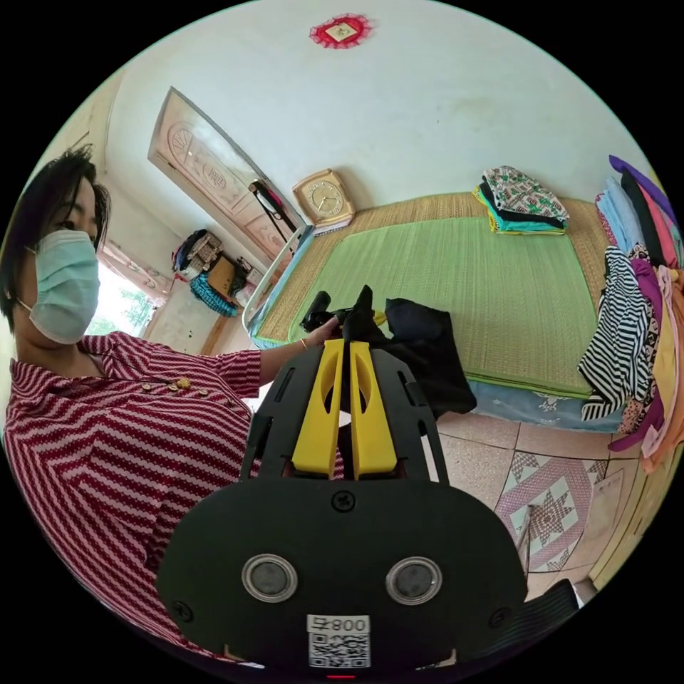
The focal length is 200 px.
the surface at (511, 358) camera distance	15.9 in
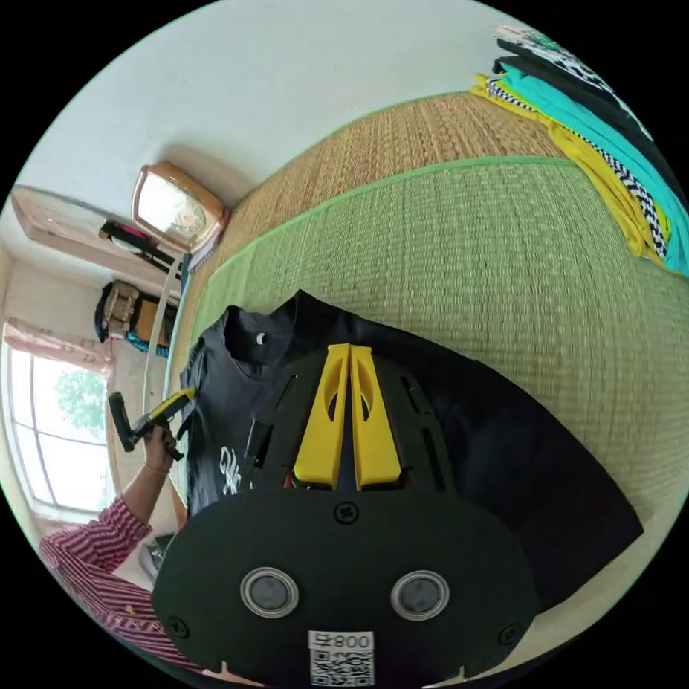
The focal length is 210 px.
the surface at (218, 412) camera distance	11.6 in
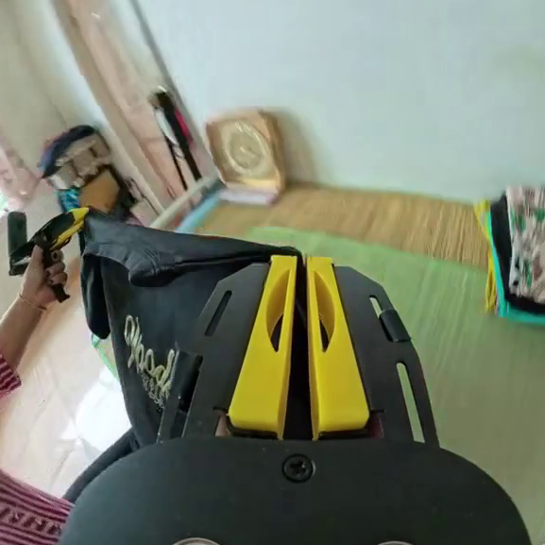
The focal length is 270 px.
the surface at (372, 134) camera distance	28.6 in
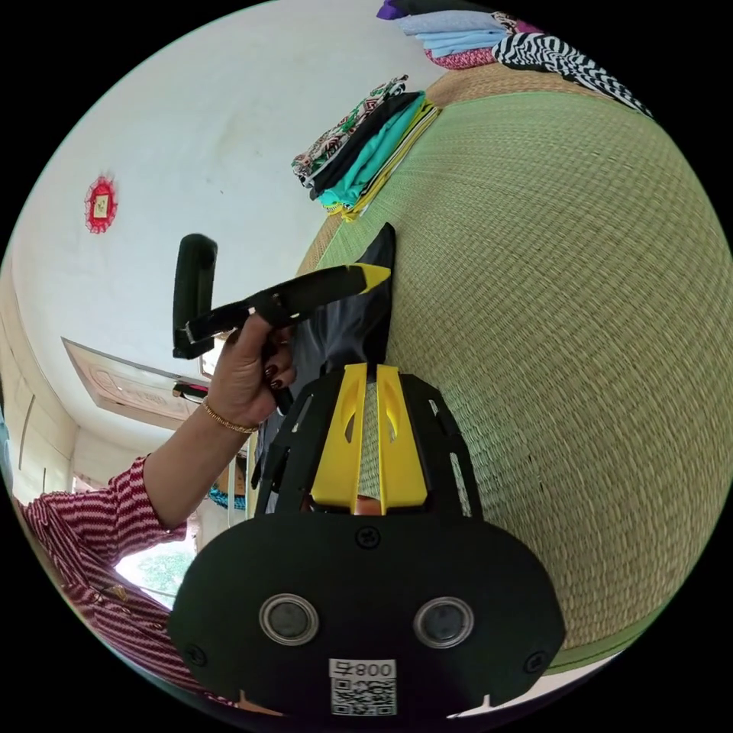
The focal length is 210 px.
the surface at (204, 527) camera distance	72.8 in
